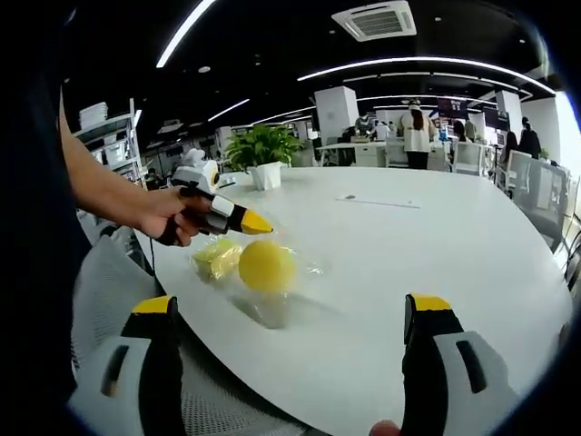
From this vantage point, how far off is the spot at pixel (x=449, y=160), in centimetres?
203.3cm.

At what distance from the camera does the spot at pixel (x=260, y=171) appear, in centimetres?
87.7cm.

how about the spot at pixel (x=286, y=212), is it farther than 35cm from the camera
Yes.

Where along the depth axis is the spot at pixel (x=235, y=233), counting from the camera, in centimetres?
52.3cm.

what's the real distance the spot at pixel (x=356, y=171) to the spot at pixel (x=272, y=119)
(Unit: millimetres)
5612mm.

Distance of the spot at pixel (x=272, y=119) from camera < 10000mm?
Yes.

